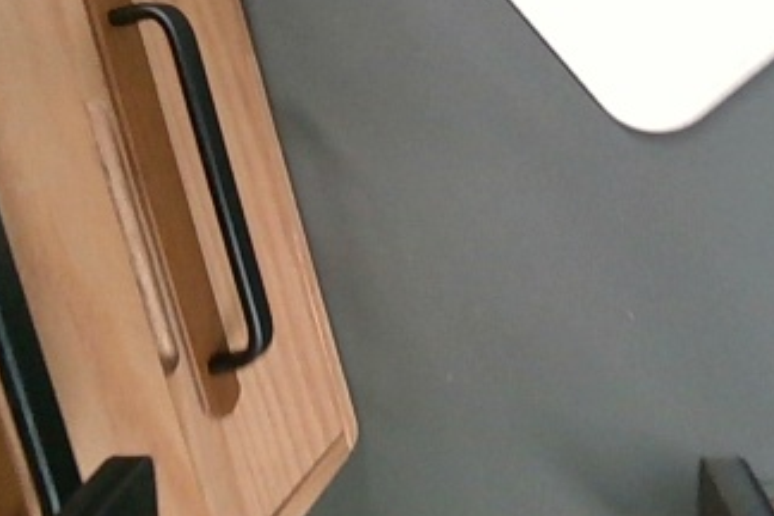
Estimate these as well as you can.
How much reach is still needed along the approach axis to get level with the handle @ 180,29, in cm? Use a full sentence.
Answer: The handle @ 180,29 lies ahead of the gripper tips, along the gripper axis, by 25.6 cm.
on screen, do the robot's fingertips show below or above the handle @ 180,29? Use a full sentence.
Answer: In the photo, the robot's fingertips are below the handle @ 180,29.
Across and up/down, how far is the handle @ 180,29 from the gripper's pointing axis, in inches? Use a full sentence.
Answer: Aligning the claw with the handle @ 180,29 in the gripper frame takes 4.7 in to the left and 3.1 in up.
